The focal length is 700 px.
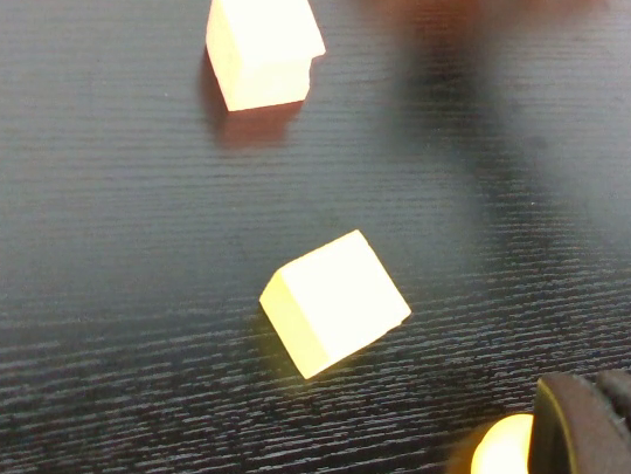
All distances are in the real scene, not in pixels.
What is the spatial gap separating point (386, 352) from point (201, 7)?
0.18 meters

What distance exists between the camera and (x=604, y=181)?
0.35 meters

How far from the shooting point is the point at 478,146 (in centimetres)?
34.1

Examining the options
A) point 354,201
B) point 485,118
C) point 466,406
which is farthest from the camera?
point 485,118

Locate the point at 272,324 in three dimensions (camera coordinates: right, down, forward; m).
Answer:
(-0.017, 0.034, 0.276)

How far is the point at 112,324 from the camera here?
0.26m

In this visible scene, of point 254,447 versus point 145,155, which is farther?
point 145,155

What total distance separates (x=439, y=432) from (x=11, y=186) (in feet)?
0.62

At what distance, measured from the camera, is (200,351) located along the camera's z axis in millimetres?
264

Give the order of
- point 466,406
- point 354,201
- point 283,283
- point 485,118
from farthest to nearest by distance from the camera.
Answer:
point 485,118 > point 354,201 > point 466,406 > point 283,283

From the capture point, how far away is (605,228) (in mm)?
340

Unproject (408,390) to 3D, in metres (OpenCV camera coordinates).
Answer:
(0.037, 0.061, 0.279)

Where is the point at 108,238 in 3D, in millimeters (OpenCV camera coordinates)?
(-80, 0, 274)

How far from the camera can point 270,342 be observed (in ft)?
0.89

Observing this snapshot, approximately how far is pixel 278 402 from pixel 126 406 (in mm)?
55

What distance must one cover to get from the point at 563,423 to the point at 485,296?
0.22m

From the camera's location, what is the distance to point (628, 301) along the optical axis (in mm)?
325

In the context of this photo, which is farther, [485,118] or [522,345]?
[485,118]

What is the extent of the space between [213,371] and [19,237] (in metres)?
0.09

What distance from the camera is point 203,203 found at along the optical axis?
29.0 centimetres

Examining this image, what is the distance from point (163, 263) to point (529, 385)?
0.16 m

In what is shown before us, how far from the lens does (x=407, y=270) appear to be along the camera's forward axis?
30.2 cm

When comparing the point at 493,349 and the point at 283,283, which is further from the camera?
the point at 493,349
